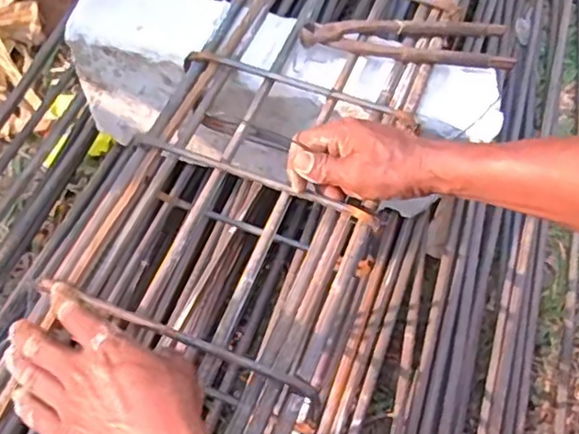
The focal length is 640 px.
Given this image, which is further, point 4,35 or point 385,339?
point 4,35

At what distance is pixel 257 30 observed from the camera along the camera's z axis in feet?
2.281

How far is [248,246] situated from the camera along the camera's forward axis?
0.793 metres

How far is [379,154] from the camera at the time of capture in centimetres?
51.1

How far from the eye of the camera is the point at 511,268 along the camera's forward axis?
32.11 inches

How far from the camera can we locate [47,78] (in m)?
1.095

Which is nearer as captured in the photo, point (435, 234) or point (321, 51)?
point (321, 51)

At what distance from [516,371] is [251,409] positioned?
38.7 cm

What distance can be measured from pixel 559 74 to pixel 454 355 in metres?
0.548

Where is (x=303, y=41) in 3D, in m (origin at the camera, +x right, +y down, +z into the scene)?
(0.015, -0.181, 0.666)

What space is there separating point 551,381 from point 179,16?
0.625m

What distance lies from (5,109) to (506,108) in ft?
2.640

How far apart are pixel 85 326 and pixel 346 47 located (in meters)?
0.398

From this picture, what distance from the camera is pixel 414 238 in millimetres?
809

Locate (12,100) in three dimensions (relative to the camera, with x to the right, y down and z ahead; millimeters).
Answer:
(-451, -189, 1068)

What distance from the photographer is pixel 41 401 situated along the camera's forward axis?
0.419 metres

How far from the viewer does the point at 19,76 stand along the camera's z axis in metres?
1.084

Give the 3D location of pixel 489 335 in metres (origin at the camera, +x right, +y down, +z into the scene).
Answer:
(0.267, 0.158, 0.832)

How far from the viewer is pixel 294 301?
0.533 meters

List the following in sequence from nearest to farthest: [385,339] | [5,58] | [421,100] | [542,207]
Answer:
[542,207] → [421,100] → [385,339] → [5,58]

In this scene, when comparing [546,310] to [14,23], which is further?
[14,23]

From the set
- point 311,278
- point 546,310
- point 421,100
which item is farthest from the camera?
point 546,310

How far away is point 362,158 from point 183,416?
25.1 centimetres
